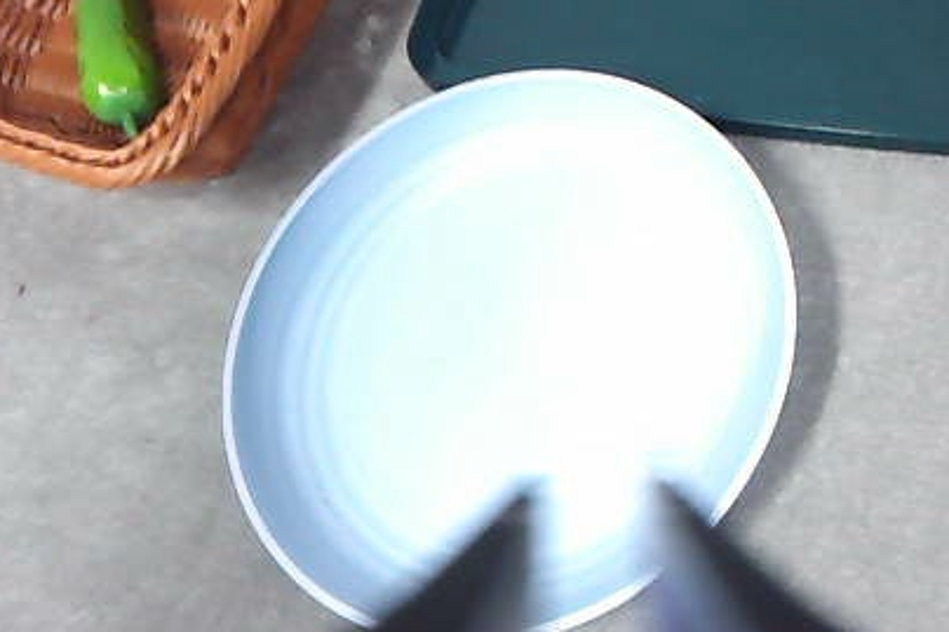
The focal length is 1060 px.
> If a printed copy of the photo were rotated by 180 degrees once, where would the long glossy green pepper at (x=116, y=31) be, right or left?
right
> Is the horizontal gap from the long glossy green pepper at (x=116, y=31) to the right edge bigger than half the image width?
yes
